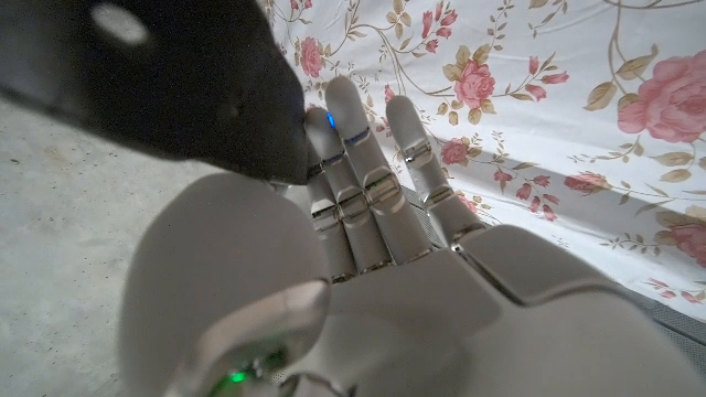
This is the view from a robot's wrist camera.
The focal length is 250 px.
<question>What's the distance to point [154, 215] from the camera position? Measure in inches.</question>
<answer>Roughly 28.0 in.</answer>
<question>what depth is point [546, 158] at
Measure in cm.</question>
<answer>It's 36.1 cm away.</answer>
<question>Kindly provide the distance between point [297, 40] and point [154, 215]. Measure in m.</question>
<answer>Roughly 0.599 m.</answer>
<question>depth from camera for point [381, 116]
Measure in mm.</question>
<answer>Looks like 524 mm.</answer>
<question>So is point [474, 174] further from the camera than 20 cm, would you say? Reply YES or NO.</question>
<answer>YES</answer>
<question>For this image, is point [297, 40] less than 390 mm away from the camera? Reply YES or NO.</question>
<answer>NO</answer>
